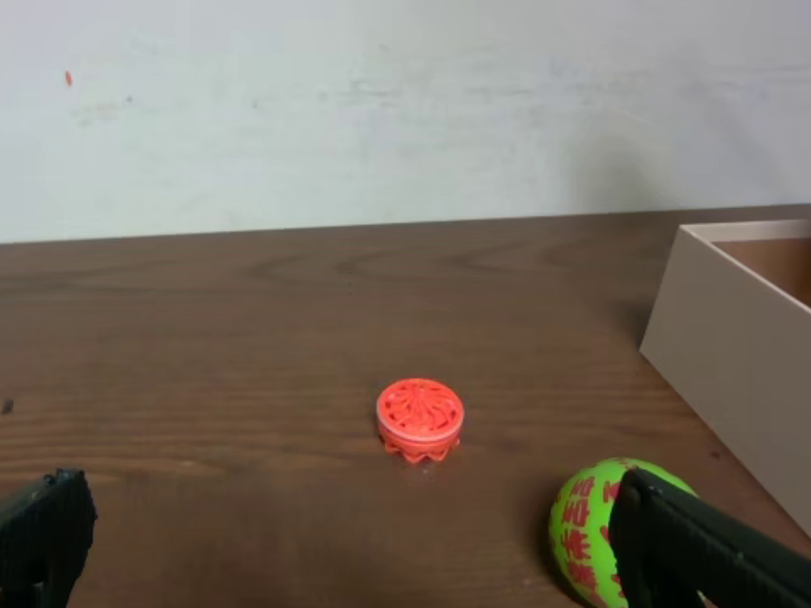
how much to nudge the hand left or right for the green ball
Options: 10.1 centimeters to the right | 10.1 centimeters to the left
10.1 centimeters to the right
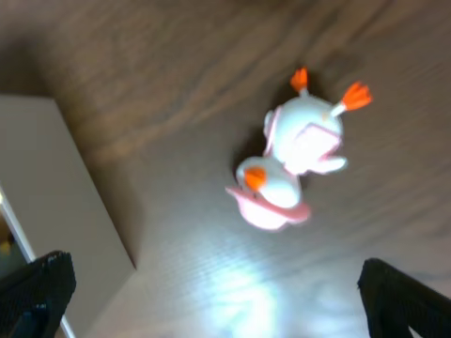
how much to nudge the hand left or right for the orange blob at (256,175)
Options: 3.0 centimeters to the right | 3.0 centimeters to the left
3.0 centimeters to the right
